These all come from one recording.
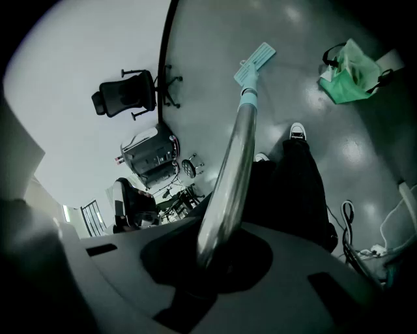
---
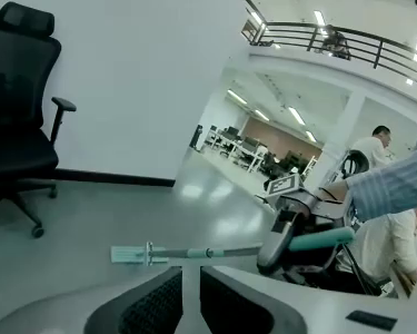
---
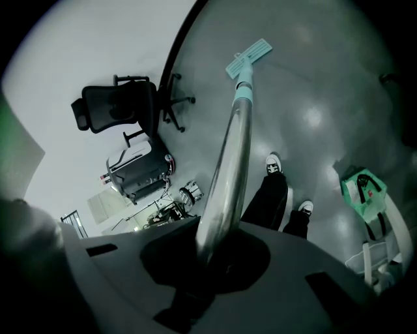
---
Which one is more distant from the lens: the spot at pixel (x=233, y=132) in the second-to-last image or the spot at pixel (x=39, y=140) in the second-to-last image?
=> the spot at pixel (x=233, y=132) in the second-to-last image
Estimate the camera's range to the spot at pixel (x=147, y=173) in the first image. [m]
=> 2.19 m
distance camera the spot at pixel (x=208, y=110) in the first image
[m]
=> 0.99 m
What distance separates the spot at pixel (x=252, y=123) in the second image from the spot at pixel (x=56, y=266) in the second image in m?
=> 6.08 m
